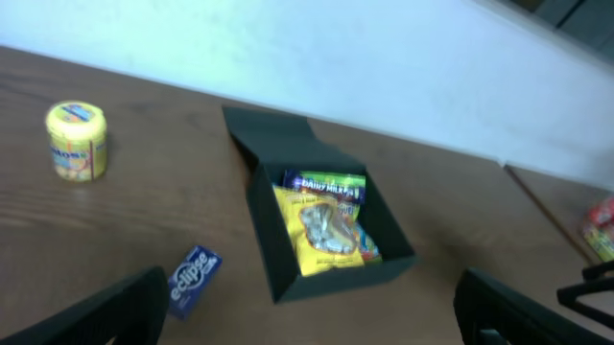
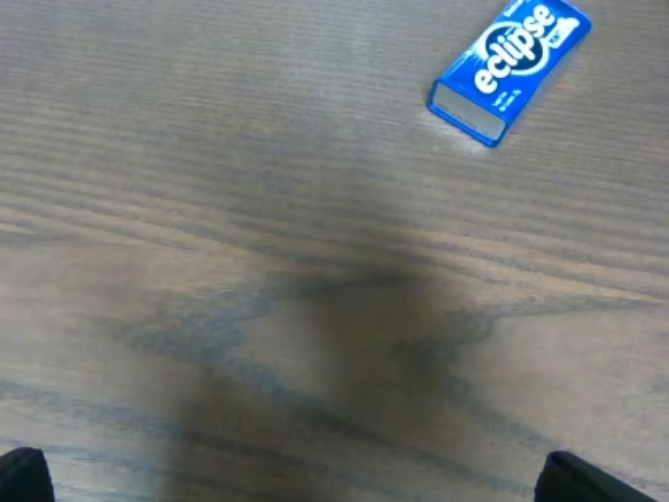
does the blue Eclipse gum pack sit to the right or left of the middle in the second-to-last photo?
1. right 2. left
2
